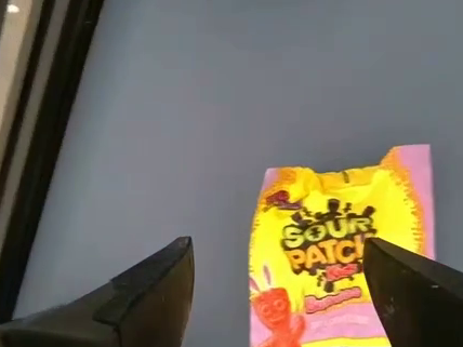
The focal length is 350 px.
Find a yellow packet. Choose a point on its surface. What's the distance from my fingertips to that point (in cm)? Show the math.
Where the fingertips would meet: pixel (283, 259), depth ≈ 11.0 cm
Yellow packet: pixel (323, 210), depth ≈ 13.0 cm
Ahead = object depth - fingertip depth = 13.0 - 11.0 = 2.0 cm
Right of the fingertips ≈ 1.7 cm
Down from the fingertips ≈ -1.5 cm
Distance = sqrt(ahead^2 + right^2 + down^2) = sqrt(2.0^2 + 1.7^2 + (-1.5)^2) = 3.0 cm
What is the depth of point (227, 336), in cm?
16.0
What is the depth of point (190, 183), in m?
0.16
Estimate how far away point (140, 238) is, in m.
0.17
